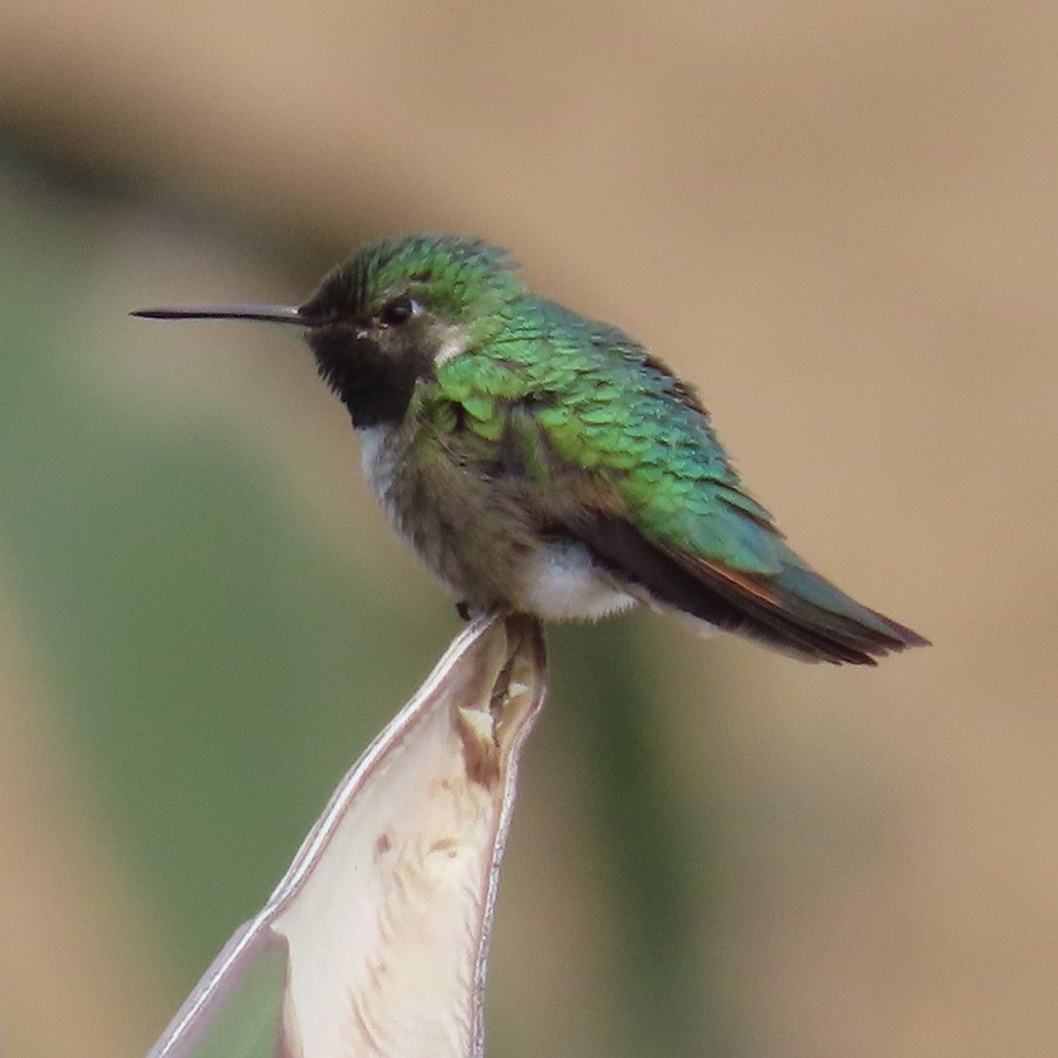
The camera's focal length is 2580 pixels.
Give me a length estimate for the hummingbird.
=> Roughly 8.5 cm.
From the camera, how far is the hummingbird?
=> About 26.4 cm.
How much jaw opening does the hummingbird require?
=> Roughly 3.2 cm.
